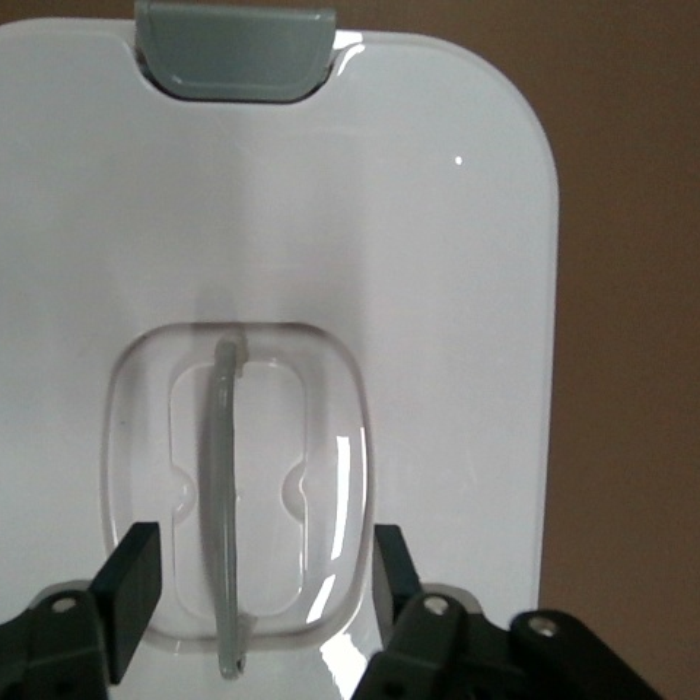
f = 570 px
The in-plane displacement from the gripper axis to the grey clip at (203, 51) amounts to 21 mm left and 158 mm up.
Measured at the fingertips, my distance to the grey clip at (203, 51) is 162 mm.
